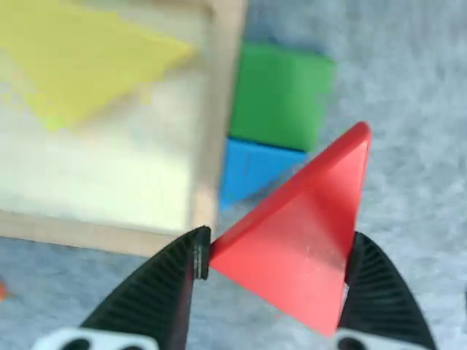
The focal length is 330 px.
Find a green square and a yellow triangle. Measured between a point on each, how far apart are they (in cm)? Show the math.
Green square: pixel (282, 87), depth ≈ 12.3 cm
Yellow triangle: pixel (82, 56), depth ≈ 12.0 cm
Gap in the image plane ≈ 7.4 cm
Depth gap = 12.3 − 12.0 = 0.3 cm
Distance = √(gap in the image plane² + depth gap²) = √(7.4² + 0.3²) = 7.4 cm
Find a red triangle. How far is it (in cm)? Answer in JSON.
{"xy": [286, 251], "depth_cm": 11.1}
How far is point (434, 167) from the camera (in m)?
0.146
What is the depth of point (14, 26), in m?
0.115
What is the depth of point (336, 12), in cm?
11.9
